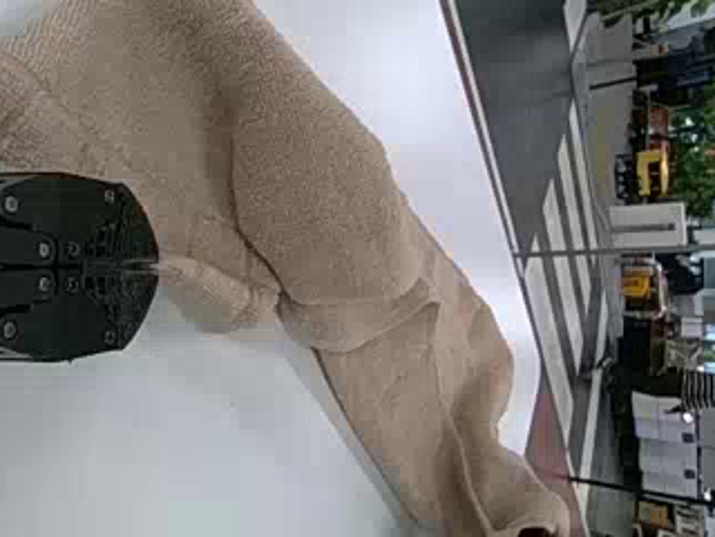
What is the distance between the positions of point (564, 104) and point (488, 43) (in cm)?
258.5

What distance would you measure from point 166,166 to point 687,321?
10811 millimetres

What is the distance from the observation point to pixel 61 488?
0.215 m

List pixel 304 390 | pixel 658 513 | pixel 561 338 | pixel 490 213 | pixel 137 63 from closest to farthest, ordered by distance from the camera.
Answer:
pixel 137 63, pixel 304 390, pixel 490 213, pixel 561 338, pixel 658 513

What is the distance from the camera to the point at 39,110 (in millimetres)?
200

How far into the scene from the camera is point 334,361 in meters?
0.372

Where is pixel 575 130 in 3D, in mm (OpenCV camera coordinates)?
(2617, -1663, 6032)

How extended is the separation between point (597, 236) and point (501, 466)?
7372 millimetres

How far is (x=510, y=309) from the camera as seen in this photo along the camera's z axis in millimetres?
686

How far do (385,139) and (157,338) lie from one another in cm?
25.2

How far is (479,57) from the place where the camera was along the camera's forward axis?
323.4 centimetres

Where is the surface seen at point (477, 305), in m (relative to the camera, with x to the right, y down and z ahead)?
(0.126, 0.039, 0.526)

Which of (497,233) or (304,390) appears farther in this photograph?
(497,233)

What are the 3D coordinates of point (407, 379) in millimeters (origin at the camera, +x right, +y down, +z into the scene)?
(42, 94, 416)

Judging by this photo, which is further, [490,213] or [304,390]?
[490,213]

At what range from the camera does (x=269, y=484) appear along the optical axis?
0.324 meters

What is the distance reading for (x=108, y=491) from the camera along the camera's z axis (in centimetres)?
23.3

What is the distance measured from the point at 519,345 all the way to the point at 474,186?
10.36 inches

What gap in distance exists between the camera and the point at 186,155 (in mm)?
261

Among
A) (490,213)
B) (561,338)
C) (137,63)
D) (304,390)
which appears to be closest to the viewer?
(137,63)

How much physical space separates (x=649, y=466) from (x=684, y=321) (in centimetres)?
310.5

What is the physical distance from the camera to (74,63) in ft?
0.704

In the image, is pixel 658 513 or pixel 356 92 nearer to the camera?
pixel 356 92
